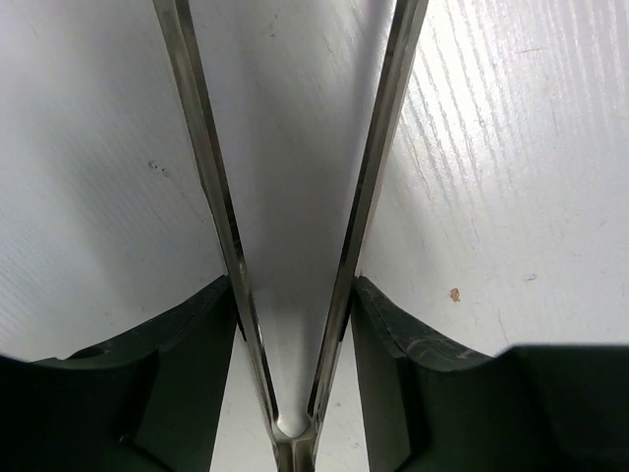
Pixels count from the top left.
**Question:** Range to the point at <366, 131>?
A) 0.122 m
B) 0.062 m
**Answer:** A) 0.122 m

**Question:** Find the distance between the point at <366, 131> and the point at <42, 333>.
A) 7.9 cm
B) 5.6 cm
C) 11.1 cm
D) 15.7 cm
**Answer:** D) 15.7 cm

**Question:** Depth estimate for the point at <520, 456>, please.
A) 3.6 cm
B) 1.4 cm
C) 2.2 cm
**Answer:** A) 3.6 cm

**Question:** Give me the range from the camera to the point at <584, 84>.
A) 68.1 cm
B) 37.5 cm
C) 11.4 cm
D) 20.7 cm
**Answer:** C) 11.4 cm

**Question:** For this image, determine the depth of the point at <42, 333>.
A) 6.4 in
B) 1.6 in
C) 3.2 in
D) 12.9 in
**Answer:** A) 6.4 in

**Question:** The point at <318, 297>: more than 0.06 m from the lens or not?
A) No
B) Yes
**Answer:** B) Yes

